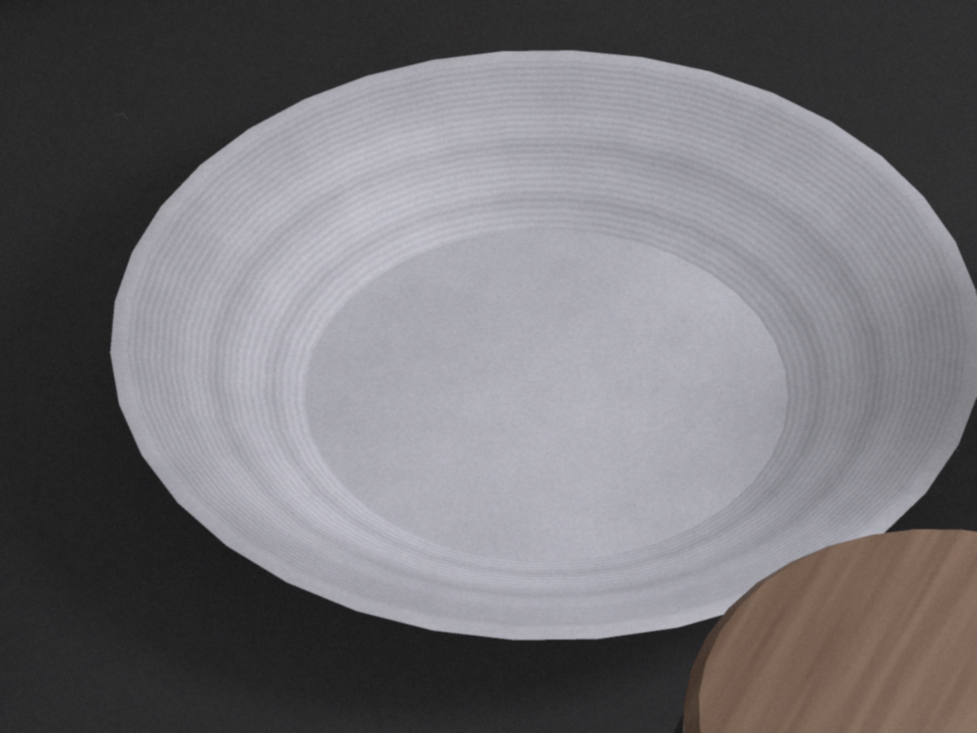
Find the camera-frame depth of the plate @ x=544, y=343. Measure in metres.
0.767 m
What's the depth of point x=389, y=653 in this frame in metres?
0.712 m
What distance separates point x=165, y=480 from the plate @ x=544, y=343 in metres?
0.091 m
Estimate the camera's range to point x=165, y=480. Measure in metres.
0.715 m
